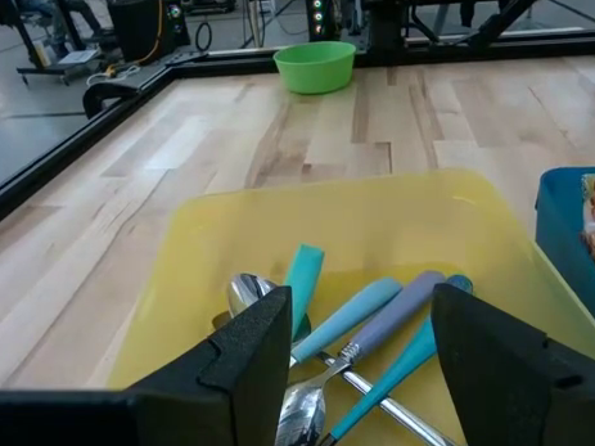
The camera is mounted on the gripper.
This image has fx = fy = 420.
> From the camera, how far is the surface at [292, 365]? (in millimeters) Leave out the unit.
222
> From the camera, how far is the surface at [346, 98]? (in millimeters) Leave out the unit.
569
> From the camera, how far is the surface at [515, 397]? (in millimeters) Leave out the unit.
65
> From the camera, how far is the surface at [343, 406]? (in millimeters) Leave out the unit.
205
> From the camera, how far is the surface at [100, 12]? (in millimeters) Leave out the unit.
4430
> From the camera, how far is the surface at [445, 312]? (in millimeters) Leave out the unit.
93
